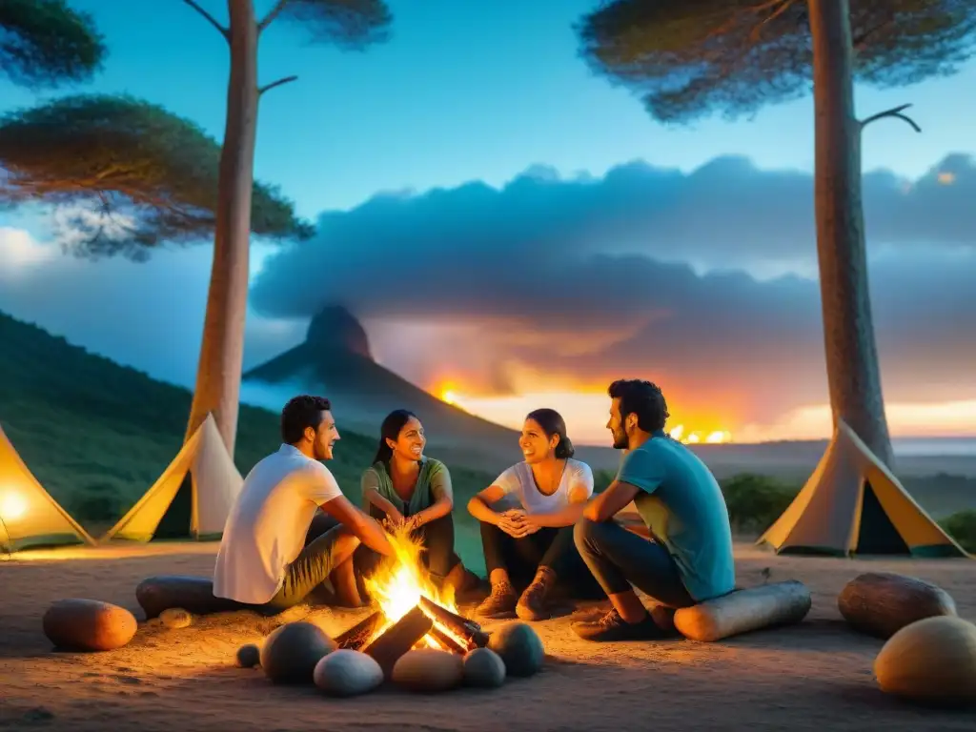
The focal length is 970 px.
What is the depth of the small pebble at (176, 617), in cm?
414.1
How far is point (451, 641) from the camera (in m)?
3.330
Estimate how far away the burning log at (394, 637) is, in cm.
323.8
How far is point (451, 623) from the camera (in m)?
3.355
